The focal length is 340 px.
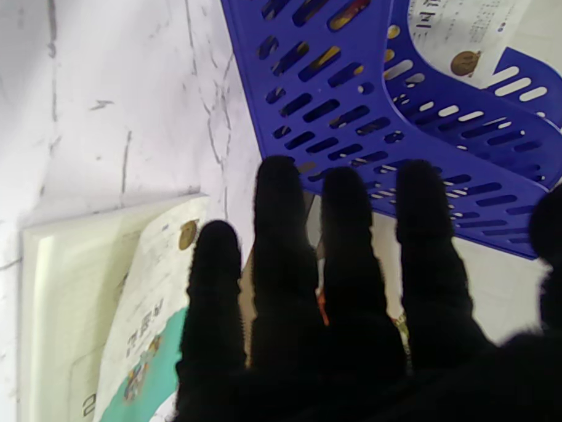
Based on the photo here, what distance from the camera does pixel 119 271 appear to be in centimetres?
26.2

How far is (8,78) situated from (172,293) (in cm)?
23.7

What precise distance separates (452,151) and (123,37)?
23.6 centimetres

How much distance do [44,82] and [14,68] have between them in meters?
0.015

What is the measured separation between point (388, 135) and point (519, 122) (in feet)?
0.402

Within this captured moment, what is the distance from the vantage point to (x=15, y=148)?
0.165 m

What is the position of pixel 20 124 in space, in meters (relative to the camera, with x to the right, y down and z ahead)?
(-0.120, -0.040, 0.165)

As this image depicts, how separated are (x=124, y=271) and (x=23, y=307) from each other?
0.250ft

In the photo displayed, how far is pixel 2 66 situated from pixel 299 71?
183mm

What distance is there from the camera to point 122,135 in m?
0.228

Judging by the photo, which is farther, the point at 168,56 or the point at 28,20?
the point at 168,56

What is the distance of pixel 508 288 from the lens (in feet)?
1.716

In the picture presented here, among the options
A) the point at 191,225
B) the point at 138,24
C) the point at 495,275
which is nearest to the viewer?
the point at 138,24

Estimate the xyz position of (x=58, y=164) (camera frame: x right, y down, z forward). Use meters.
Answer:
(-0.118, -0.025, 0.189)

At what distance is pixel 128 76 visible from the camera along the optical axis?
0.218 meters

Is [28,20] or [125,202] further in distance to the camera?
[125,202]

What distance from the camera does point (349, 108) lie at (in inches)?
10.56

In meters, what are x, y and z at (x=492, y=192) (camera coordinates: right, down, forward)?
(0.172, -0.015, 0.259)

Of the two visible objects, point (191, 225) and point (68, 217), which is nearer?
point (68, 217)

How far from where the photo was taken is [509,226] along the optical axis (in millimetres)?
275

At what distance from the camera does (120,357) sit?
0.944 ft

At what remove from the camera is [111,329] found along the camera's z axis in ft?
0.876

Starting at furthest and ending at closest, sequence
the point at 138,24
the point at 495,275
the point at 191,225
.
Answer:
the point at 495,275 > the point at 191,225 > the point at 138,24
